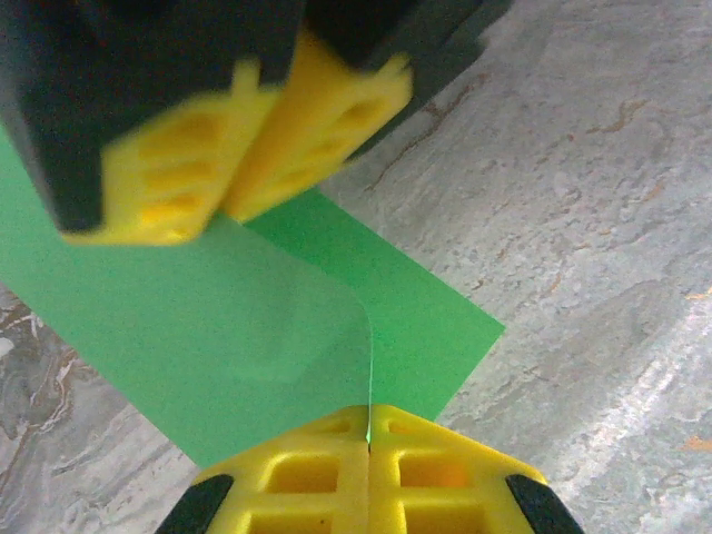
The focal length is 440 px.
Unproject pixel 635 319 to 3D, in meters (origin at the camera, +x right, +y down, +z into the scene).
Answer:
(0.075, 0.014, 0.118)

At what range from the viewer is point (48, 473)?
6.52 inches

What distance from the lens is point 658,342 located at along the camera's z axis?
0.12 metres

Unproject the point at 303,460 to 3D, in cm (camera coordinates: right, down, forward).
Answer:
(-1.0, 3.1, 7.1)

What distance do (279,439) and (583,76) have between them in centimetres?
12.2

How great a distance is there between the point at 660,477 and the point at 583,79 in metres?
0.11

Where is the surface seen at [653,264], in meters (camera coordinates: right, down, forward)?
(0.079, -0.001, 0.117)

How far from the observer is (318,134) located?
0.07 metres

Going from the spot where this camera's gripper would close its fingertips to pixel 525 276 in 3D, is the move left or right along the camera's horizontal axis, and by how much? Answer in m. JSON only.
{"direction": "right", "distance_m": 0.046}

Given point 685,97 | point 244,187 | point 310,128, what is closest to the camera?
point 310,128

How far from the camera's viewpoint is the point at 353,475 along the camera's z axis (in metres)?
0.06

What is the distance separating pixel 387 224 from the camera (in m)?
0.13

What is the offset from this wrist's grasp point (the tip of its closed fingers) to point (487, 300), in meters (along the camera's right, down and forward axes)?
(0.035, -0.025, 0.034)

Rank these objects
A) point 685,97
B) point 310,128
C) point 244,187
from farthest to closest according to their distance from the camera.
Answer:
point 685,97
point 244,187
point 310,128

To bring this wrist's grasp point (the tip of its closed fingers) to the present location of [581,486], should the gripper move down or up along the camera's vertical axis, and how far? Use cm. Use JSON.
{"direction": "down", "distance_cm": 2.6}

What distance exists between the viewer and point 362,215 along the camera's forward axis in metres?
0.14

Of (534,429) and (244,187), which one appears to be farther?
(534,429)

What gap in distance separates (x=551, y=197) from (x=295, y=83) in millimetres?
87

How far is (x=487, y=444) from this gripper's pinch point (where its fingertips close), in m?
0.05

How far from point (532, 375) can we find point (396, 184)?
69 mm

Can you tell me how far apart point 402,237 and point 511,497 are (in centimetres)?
8.6

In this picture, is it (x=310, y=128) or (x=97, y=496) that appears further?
(x=97, y=496)

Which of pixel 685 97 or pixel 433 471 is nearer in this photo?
pixel 433 471

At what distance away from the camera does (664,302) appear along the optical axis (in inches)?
4.57

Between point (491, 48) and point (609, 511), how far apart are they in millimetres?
135

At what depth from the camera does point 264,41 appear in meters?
0.04

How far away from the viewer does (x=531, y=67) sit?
0.12 m
